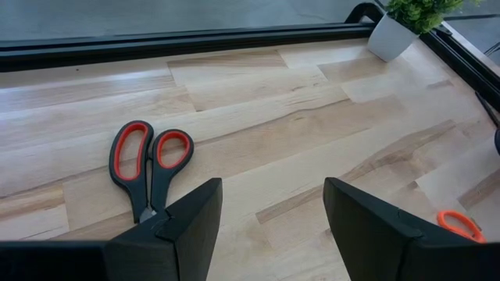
Test item: indicate whether the red-and-black scissors at pixel <133, 184> is located left or right of the gripper. -> Left.
How far sideways must you move the gripper to be aligned with the small green potted plant at pixel <414, 16>? I need it in centimetres. Round it. -> 25 centimetres to the right.
Which way in the onboard image, up or down, gets the tool pointing at the orange scissors at pixel <462, 219>? -> Down.
Q: lateral offset of the orange scissors at pixel <462, 219> from the end effector's fingertips. I need it in centimetres. Round it. -> 25 centimetres to the right.
Up or down, in the image from the gripper's camera, to point the fingers at the small green potted plant at pixel <414, 16>? -> Up.
How far in the gripper's pointing direction does the red-and-black scissors at pixel <133, 184> lie beyond the fingertips? I need it in centimetres. Round it. -> 10 centimetres.
